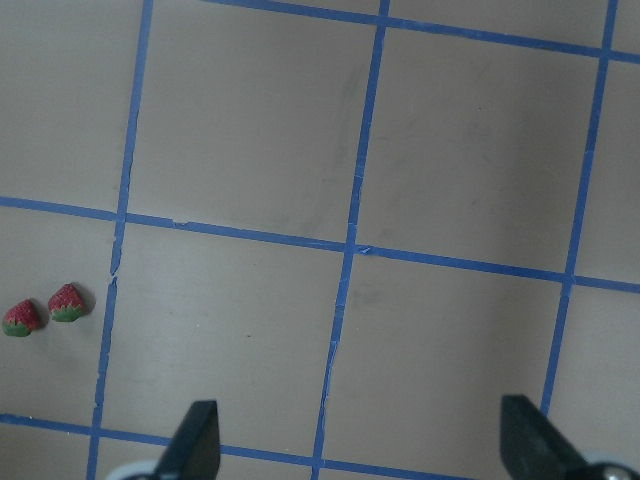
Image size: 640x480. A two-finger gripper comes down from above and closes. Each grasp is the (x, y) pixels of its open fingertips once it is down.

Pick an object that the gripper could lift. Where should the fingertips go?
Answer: [[44, 312], [94, 295]]

